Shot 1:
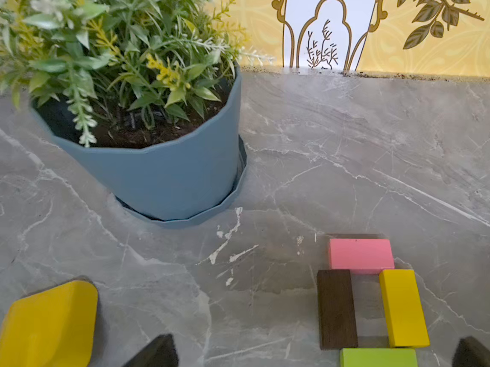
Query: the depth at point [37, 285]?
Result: 28.4 centimetres
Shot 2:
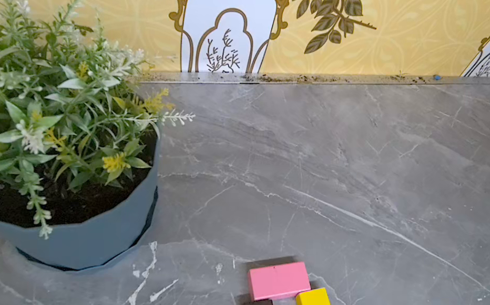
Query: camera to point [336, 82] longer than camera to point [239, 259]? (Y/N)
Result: Y
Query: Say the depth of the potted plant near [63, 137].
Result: 21.6 centimetres
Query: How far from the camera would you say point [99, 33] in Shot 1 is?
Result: 16.6 centimetres
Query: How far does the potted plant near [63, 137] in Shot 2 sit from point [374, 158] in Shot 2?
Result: 39.9 centimetres
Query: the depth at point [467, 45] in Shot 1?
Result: 39.6 centimetres
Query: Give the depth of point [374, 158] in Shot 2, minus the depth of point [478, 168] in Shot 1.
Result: 18.1 centimetres
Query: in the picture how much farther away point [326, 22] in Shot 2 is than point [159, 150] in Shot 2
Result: 24.0 centimetres
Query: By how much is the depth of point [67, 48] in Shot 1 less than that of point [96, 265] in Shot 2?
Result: 14.7 centimetres
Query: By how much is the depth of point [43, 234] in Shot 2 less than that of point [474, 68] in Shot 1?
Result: 21.6 centimetres
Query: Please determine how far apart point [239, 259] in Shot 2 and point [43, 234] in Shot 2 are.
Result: 20.7 centimetres
